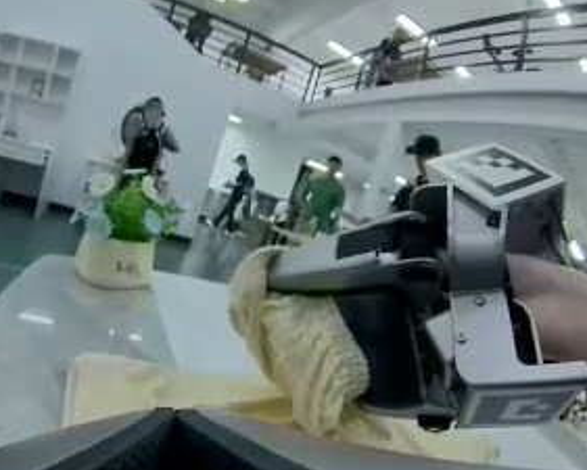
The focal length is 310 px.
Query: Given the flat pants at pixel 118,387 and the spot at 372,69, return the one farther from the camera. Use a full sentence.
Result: Of the two, the flat pants at pixel 118,387 and the spot at 372,69, the farther is the spot at 372,69.
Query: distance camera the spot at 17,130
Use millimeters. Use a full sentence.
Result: Measured from the camera, the spot at 17,130 is 2473 millimeters away.
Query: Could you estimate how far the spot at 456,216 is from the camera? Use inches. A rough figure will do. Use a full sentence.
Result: In this image, the depth of the spot at 456,216 is roughly 8 inches.
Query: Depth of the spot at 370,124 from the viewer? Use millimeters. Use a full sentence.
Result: The z-distance from the camera to the spot at 370,124 is 4527 millimeters.
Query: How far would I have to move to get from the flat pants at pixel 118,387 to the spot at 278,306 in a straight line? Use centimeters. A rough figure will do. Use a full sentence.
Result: The actual distance between the flat pants at pixel 118,387 and the spot at 278,306 is close to 15 centimeters.
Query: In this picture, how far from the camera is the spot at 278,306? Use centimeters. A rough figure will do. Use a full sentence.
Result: The distance between the lens and the spot at 278,306 is 21 centimeters.
